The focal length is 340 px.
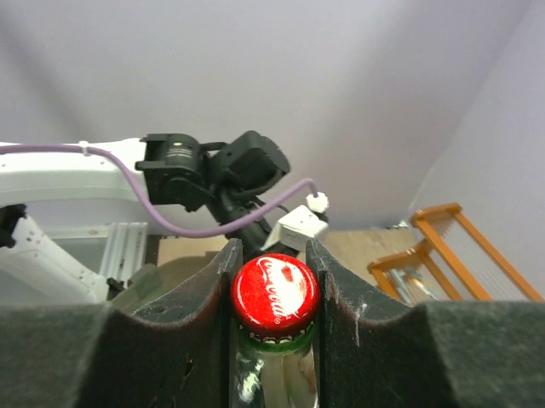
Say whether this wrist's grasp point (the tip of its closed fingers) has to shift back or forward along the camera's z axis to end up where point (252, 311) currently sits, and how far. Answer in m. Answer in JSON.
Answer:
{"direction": "back", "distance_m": 0.055}

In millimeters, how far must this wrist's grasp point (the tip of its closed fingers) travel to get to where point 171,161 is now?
252

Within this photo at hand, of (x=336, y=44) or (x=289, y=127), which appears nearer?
(x=336, y=44)

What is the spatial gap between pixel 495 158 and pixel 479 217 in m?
0.132

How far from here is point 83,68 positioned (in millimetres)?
570

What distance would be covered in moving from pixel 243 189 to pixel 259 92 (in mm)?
321

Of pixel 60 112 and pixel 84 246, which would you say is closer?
pixel 60 112

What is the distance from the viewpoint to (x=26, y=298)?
0.681m

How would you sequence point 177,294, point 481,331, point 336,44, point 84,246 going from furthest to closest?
1. point 84,246
2. point 336,44
3. point 177,294
4. point 481,331

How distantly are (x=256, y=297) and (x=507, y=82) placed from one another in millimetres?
784

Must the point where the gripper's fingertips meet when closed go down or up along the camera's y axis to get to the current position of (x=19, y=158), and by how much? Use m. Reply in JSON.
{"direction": "up", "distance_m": 0.068}

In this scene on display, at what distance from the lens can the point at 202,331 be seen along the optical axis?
6.2 centimetres

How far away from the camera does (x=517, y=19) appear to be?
2.057 ft

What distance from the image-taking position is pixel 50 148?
0.358 meters

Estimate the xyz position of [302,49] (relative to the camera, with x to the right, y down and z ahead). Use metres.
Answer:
(0.045, -0.290, 0.608)

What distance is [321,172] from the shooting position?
2.733 feet

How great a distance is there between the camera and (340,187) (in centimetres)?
88.5

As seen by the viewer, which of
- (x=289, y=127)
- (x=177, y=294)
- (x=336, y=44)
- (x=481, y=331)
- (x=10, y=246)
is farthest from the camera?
(x=289, y=127)

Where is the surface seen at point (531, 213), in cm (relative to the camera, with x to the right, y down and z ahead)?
(47.6, 1.0, 61.9)

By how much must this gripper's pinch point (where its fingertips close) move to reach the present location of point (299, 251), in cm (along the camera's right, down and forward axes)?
(2.7, 3.6, 25.4)

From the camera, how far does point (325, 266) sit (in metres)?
0.106

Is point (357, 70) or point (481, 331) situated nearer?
point (481, 331)

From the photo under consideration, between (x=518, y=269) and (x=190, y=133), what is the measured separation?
711 millimetres

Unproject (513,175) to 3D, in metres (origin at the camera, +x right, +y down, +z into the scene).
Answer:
(0.466, -0.065, 0.656)

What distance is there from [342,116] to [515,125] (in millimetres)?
336

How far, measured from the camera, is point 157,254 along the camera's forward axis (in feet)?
2.708

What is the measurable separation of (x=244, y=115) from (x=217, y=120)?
5.7 cm
